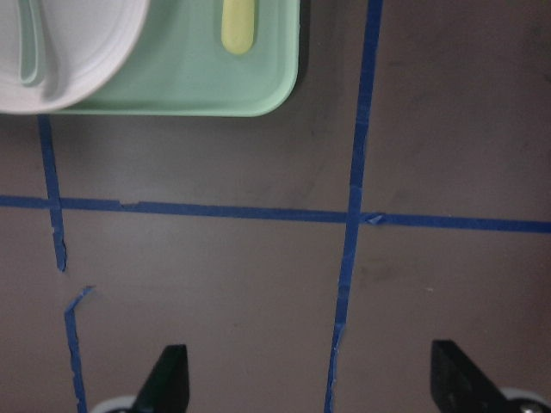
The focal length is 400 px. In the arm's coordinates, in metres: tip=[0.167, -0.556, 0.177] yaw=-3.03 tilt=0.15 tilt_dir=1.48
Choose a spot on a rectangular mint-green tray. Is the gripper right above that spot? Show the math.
Rectangular mint-green tray: at (178, 72)
Where the gripper would land: (299, 225)
Error right in the picture ≈ -0.087 m
Error up in the picture ≈ 0.120 m
Picture right, in the arm's axes = (cos(yaw), sin(yaw)) = (cos(-3.03), sin(-3.03)) = (-0.994, -0.111)
Picture up, in the arm's axes = (-sin(yaw), cos(yaw)) = (0.111, -0.994)
Move = error right × picture right + error up × picture up = -0.087 × (-0.994, -0.111) + 0.120 × (0.111, -0.994) = (0.100, -0.110) m
Goal = tip + move = (0.167, -0.556) + (0.100, -0.110) = (0.267, -0.666) m
Length of the move = √(0.100² + (-0.110)²) = 0.149 m
Lined up (within 0.02 m)? 0.149 ≥ 0.02, so no
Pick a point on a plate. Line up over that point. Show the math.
Plate: at (90, 36)
Where the gripper would land: (299, 225)
Error right in the picture ≈ -0.147 m
Error up in the picture ≈ 0.146 m
Picture right, in the arm's axes = (cos(yaw), sin(yaw)) = (cos(-3.03), sin(-3.03)) = (-0.994, -0.111)
Picture up, in the arm's axes = (-sin(yaw), cos(yaw)) = (0.111, -0.994)
Move = error right × picture right + error up × picture up = -0.147 × (-0.994, -0.111) + 0.146 × (0.111, -0.994) = (0.162, -0.129) m
Goal = tip + move = (0.167, -0.556) + (0.162, -0.129) = (0.329, -0.685) m
Length of the move = √(0.162² + (-0.129)²) = 0.207 m
Lined up before the move (within 0.02 m)? 0.207 ≥ 0.02, so no
